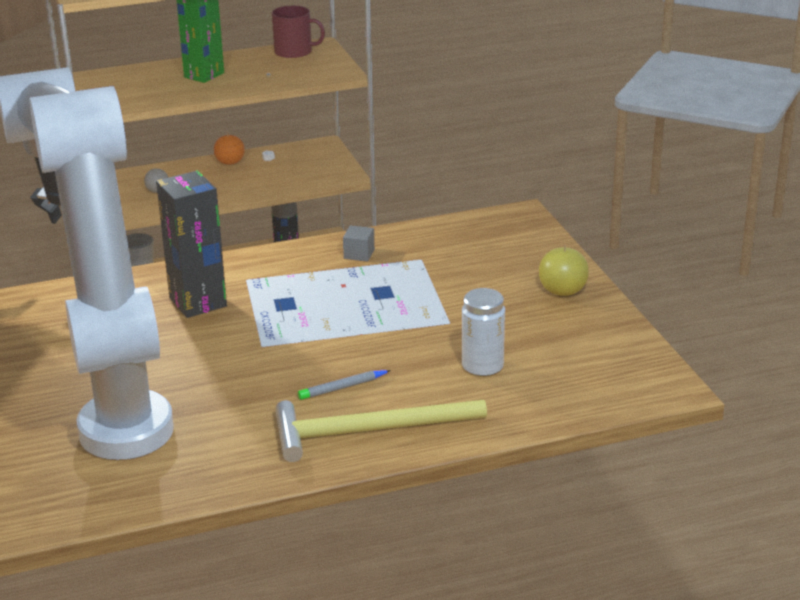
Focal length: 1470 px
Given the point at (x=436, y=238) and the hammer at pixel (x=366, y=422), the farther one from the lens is the point at (x=436, y=238).
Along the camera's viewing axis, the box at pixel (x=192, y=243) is 7.5 ft out.
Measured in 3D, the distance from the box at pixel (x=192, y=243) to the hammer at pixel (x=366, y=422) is 1.4 ft.
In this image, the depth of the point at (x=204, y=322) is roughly 7.6 ft.
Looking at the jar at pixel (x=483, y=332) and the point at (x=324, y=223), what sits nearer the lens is the jar at pixel (x=483, y=332).
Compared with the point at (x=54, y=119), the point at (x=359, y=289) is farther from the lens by 1.7 ft.
